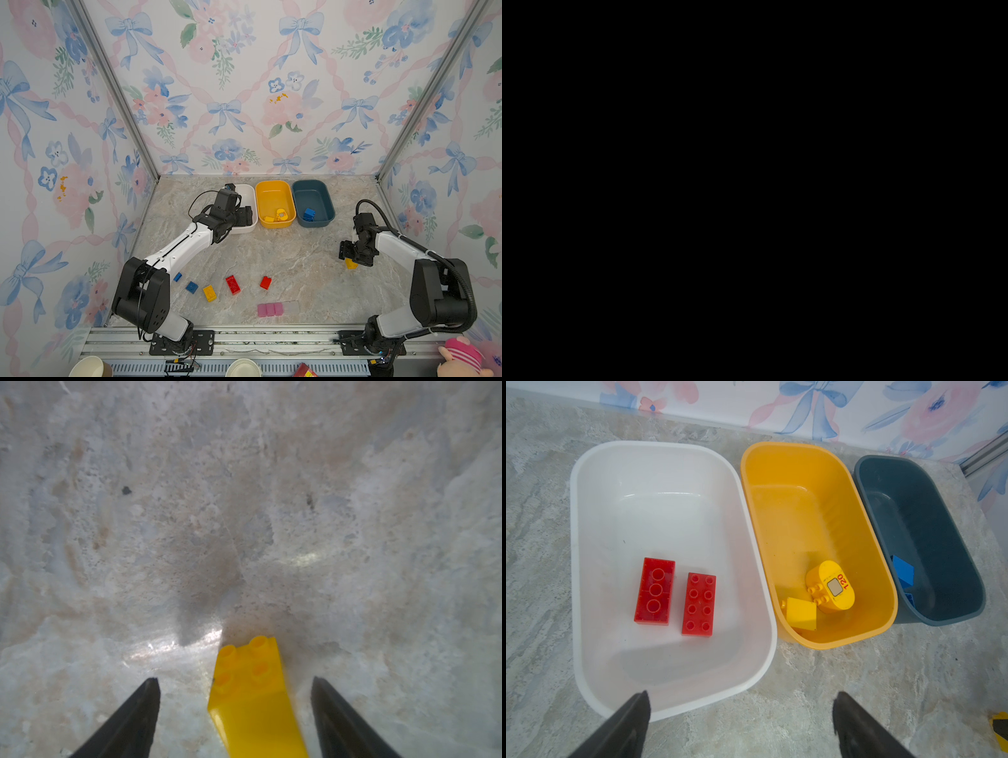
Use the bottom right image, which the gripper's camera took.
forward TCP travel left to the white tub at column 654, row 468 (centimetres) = 22
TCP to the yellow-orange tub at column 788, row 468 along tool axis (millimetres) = 290
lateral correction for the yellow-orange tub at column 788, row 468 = right
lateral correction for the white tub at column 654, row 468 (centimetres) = 10 to the left
